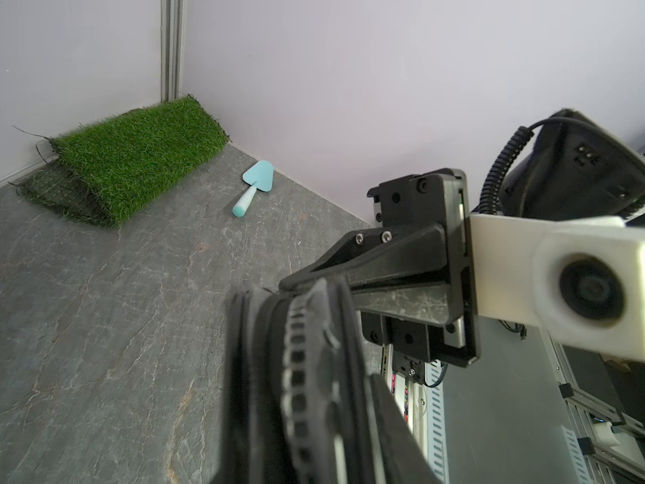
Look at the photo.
Q: Find the distance between point (516, 416) and the camera. A rough figure will do.
A: Point (516, 416) sits about 60 cm away.
Q: Find the distance between point (165, 441) and the camera. A rough figure will do.
A: Point (165, 441) sits about 34 cm away.
Q: Find the distance between point (333, 374) and the camera. A rough figure will do.
A: Point (333, 374) sits about 6 cm away.
